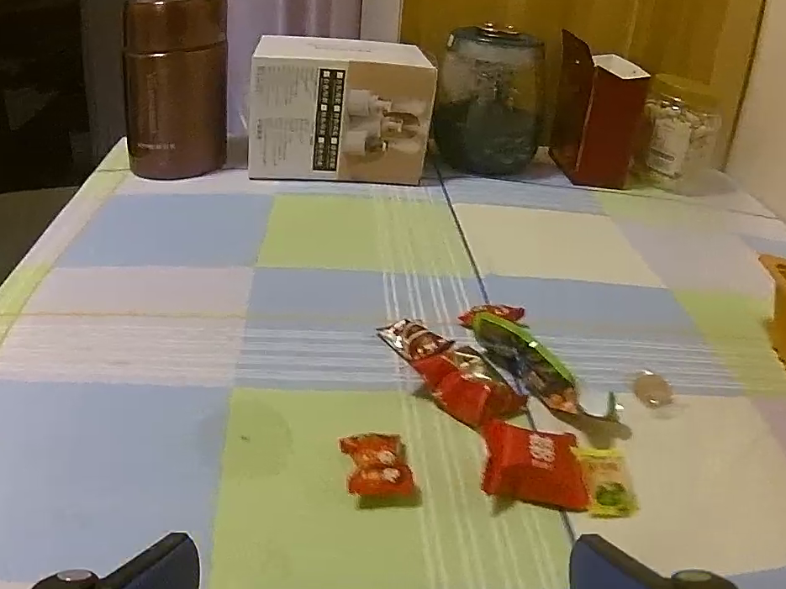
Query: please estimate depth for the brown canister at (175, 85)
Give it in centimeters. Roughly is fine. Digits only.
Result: 55
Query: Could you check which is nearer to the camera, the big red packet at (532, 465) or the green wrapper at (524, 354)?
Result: big red packet
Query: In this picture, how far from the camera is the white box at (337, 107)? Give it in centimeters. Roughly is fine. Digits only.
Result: 57
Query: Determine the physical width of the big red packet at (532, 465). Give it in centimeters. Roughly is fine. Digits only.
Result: 4
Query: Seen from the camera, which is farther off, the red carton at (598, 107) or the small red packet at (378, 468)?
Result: red carton
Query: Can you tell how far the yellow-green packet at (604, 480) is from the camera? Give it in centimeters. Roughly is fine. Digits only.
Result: 31
